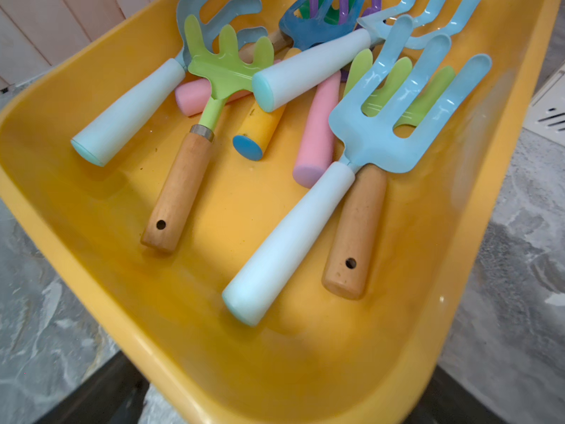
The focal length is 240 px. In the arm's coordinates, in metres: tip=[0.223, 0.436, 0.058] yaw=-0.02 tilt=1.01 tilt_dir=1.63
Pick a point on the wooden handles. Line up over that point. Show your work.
Wooden handles: pixel (180, 191)
Spot straight below the gripper: (279, 348)
Error right in the picture ≈ -0.059 m
Error up in the picture ≈ 0.080 m
Picture right, in the arm's axes = (cos(yaw), sin(yaw)) = (cos(-0.02), sin(-0.02)) = (1.000, -0.020)
Picture up, in the arm's axes = (-sin(yaw), cos(yaw)) = (0.020, 1.000)
Move = error right × picture right + error up × picture up = -0.059 × (1.000, -0.020) + 0.080 × (0.020, 1.000) = (-0.057, 0.081) m
New position = tip + move = (0.223, 0.436) + (-0.057, 0.081) = (0.166, 0.517) m
Distance to move = √((-0.057)² + 0.081²) = 0.099 m
Lined up already (within 0.02 m)? 0.099 ≥ 0.02, so no
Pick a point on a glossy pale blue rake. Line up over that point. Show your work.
Glossy pale blue rake: pixel (375, 140)
Spot straight below the gripper: (279, 348)
Error right in the picture ≈ 0.062 m
Error up in the picture ≈ 0.100 m
Picture right, in the arm's axes = (cos(yaw), sin(yaw)) = (cos(-0.02), sin(-0.02)) = (1.000, -0.020)
Picture up, in the arm's axes = (-sin(yaw), cos(yaw)) = (0.020, 1.000)
Move = error right × picture right + error up × picture up = 0.062 × (1.000, -0.020) + 0.100 × (0.020, 1.000) = (0.064, 0.099) m
New position = tip + move = (0.223, 0.436) + (0.064, 0.099) = (0.287, 0.535) m
Distance to move = √(0.064² + 0.099²) = 0.118 m
Lined up already (within 0.02 m)? 0.118 ≥ 0.02, so no
